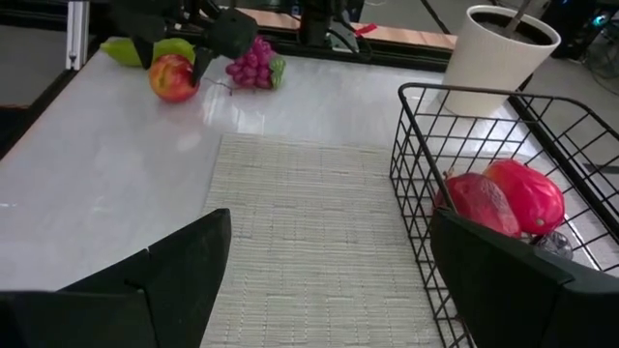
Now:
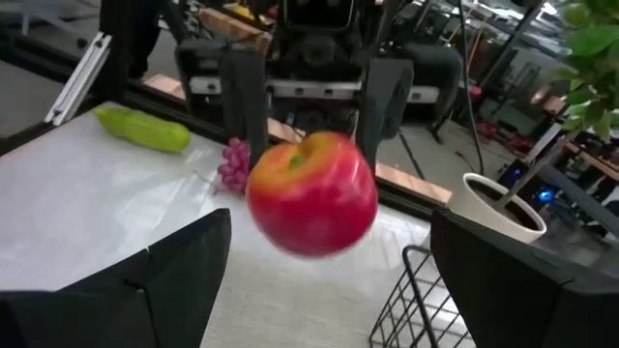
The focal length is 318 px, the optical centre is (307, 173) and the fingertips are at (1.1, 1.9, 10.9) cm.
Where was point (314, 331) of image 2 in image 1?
[340, 180]
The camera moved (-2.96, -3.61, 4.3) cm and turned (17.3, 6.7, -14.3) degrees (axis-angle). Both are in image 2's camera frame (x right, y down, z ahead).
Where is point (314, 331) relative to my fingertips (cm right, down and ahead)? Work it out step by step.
Match in image 1: (340, 180)
Lens distortion: small
Corrected for the turn = (340, 180) rotated by (-17.3, -6.7, 14.3) degrees = (288, 282)
Parallax in y = 282 - 331 = -49 px
Pixels from centre = 282 - 173 = 109 px
Depth = (focal length · move down - pixels from centre · move ahead) / parallax = (318 · (-3.61) - 109 · 4.3) / (-49) = (-1147.98 - 468.7) / (-49) = -1616.68 / (-49) = 33.0 cm
Right of the camera = (x - centre x) · depth / focal length = (314 - 307) · 33.0 / 318 = 0.7 cm
Down from the camera = (y - centre y) · depth / focal length = (331 - 173) · 33.0 / 318 = 16.4 cm
Offset = (right, down, depth) - fingertips = (0.7, 16.4, 33.0) - (1.1, 1.9, 10.9) = (-0.4, 14.5, 22.1) cm
If I closed now, would that point be between the fingertips? no
